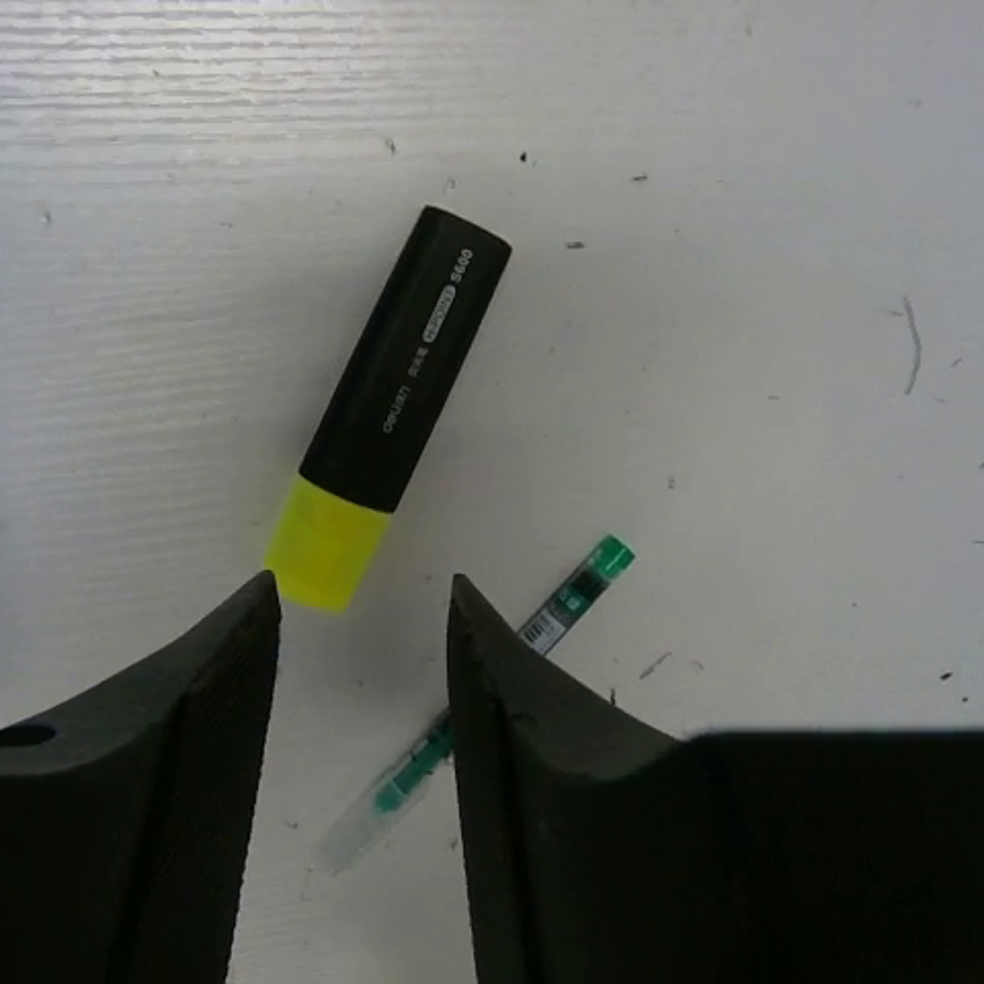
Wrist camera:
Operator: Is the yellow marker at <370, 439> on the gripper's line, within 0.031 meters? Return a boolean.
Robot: true
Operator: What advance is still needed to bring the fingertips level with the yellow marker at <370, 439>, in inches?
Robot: Looking down the gripper's axis, the fingertips are behind the yellow marker at <370, 439> by 2.2 inches.
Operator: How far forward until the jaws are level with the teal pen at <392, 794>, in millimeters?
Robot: The forward offset of the teal pen at <392, 794> from the gripper's fingertips along the approach axis is 8 millimeters.
